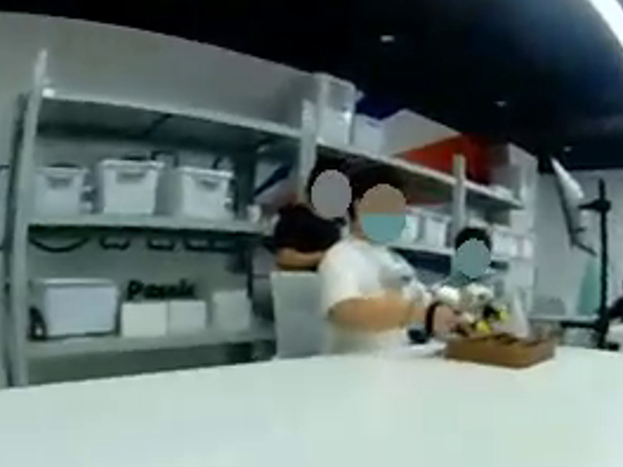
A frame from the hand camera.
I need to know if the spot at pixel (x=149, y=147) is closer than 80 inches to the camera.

No.

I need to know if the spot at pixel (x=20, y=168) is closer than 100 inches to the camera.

Yes.

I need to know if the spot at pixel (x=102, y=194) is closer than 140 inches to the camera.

Yes.

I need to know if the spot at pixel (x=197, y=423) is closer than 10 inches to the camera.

No.

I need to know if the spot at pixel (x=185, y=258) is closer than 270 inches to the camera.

Yes.

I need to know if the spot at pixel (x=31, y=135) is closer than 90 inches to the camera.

Yes.

